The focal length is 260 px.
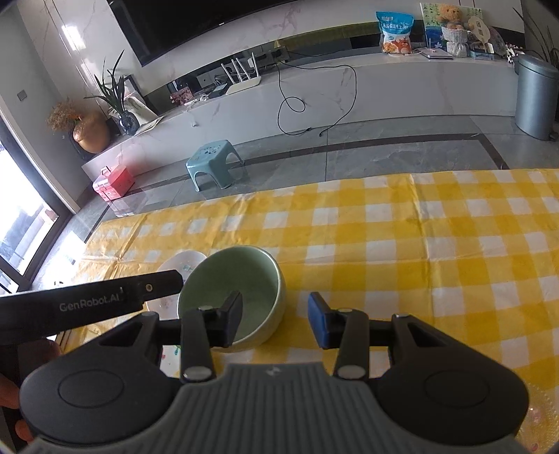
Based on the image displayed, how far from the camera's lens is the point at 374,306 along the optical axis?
21.0 centimetres

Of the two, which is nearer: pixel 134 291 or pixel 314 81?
pixel 134 291

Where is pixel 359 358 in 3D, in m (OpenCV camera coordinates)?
(0.023, 0.033, 0.062)

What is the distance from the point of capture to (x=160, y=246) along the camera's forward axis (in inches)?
14.56

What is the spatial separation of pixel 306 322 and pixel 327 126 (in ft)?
4.025

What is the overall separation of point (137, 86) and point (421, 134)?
5.866 feet

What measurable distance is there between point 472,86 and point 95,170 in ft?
8.806

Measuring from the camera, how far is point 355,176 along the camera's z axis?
93.8cm

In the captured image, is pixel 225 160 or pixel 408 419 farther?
pixel 225 160

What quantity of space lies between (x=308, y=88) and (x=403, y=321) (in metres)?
1.268

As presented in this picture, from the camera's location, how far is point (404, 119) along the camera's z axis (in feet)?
3.591

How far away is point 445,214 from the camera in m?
0.240

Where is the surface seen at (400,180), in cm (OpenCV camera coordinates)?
(15.6, -6.8, 29.5)

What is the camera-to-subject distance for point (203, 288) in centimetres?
23.4

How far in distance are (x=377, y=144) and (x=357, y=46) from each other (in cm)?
63.5

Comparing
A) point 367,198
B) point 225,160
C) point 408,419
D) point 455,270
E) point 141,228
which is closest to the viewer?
point 408,419

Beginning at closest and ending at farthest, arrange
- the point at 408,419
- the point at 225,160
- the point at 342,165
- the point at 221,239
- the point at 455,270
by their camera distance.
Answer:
the point at 408,419, the point at 455,270, the point at 221,239, the point at 342,165, the point at 225,160

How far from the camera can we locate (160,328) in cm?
8.3

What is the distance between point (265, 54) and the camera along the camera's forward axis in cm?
119.6

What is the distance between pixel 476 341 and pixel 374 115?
4.080 ft

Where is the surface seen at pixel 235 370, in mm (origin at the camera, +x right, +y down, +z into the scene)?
(-9, 32, 57)

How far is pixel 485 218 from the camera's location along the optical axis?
21.7 cm

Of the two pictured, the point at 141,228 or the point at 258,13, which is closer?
the point at 141,228
